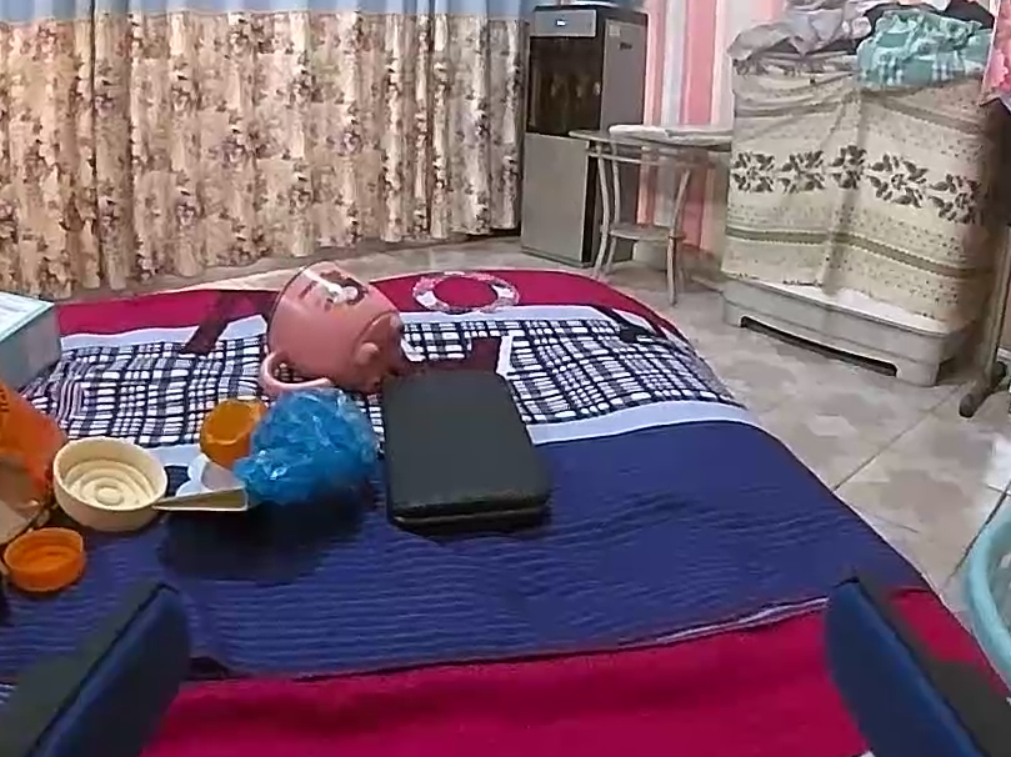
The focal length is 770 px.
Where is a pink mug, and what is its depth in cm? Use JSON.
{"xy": [336, 332], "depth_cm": 47.9}
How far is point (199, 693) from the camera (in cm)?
23.9
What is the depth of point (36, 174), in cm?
206.3
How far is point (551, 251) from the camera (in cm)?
307.1
